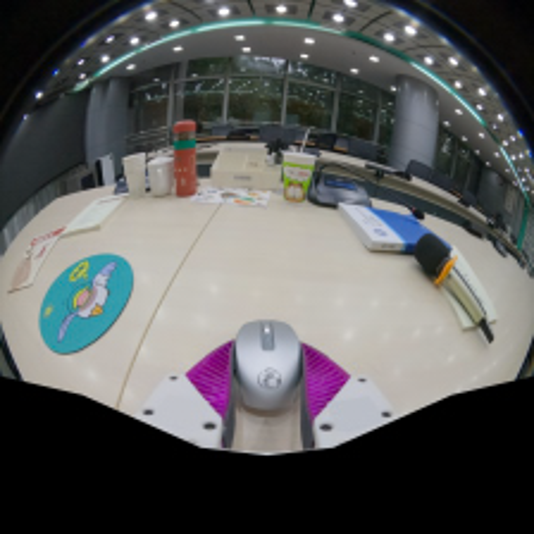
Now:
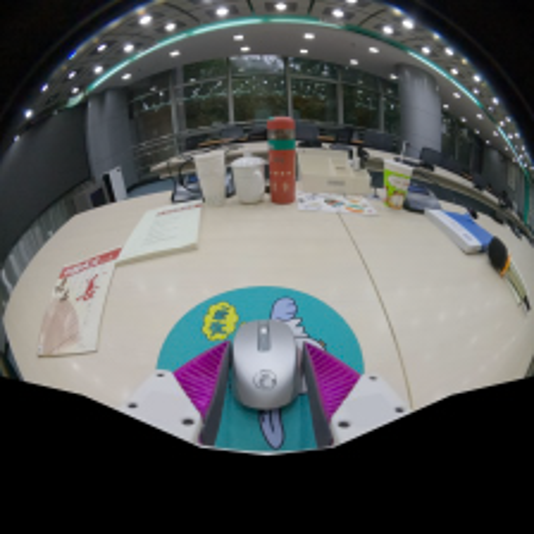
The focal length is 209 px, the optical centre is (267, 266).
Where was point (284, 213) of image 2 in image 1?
[175, 204]
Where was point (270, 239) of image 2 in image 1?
[143, 223]
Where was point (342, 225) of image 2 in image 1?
[212, 214]
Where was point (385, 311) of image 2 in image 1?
[170, 284]
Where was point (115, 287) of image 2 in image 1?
[53, 251]
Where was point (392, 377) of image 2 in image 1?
[130, 334]
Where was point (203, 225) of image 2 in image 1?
[116, 212]
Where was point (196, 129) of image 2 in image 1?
hidden
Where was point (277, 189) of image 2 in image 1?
[177, 184]
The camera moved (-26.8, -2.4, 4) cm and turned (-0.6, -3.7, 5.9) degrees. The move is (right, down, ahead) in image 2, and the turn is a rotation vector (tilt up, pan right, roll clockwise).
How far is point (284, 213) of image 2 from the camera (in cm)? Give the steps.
Match in image 1: (175, 204)
Lens distortion: too large to triangulate
Estimated depth ≈ 47.5 cm
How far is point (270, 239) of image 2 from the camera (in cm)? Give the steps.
Match in image 1: (143, 223)
Lens distortion: too large to triangulate
Estimated depth ≈ 38.3 cm
